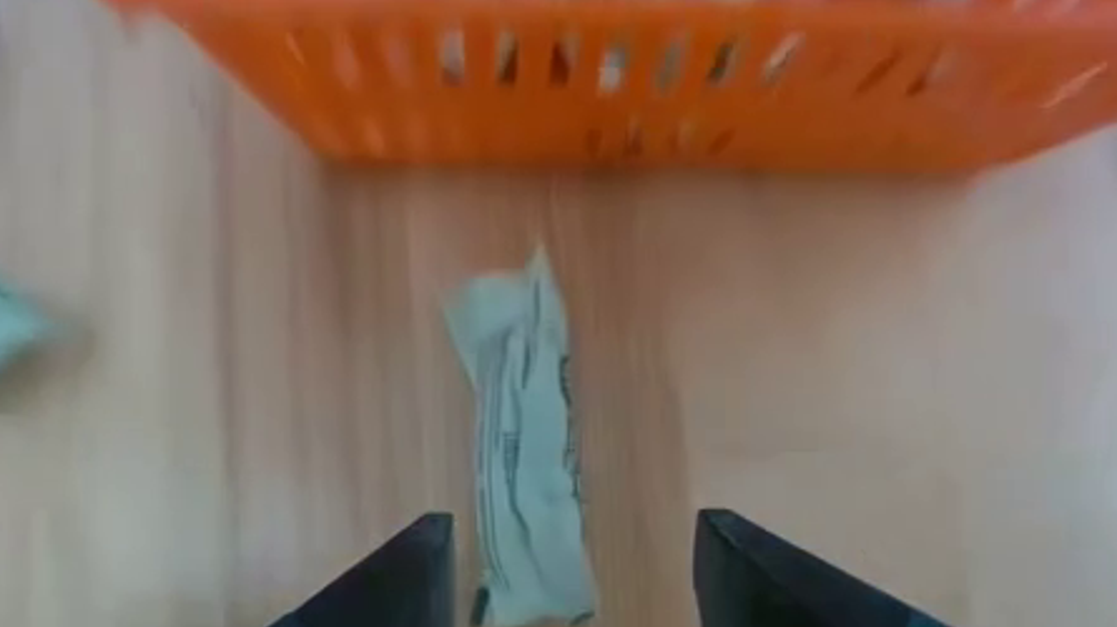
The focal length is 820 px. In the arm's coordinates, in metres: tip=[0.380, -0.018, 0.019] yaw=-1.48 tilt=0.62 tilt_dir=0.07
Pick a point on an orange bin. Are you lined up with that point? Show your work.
Orange bin: pixel (874, 76)
Spot straight below the gripper: (575, 558)
Gap right in the image ≈ 0.036 m
Gap up in the image ≈ 0.058 m
Image right, in the arm's axes = (cos(yaw), sin(yaw)) = (cos(-1.48), sin(-1.48)) = (0.091, -0.996)
Image up, in the arm's axes = (-sin(yaw), cos(yaw)) = (0.996, 0.091)
Move = gap right × image right + gap up × image up = 0.036 × (0.091, -0.996) + 0.058 × (0.996, 0.091) = (0.061, -0.031) m
New position = tip + move = (0.380, -0.018) + (0.061, -0.031) = (0.441, -0.049) m
Distance to move = √(0.061² + (-0.031)²) = 0.068 m
Lined up (within 0.02 m)? 0.068 ≥ 0.02, so no
